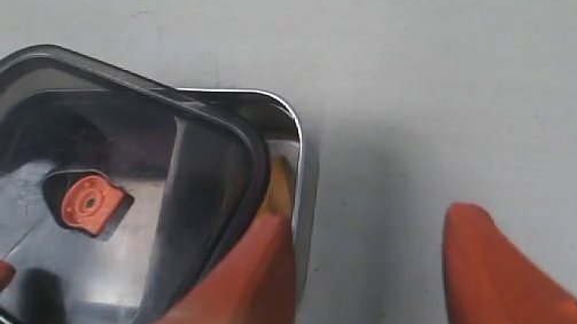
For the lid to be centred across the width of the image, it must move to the right.
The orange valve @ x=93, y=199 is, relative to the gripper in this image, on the left.
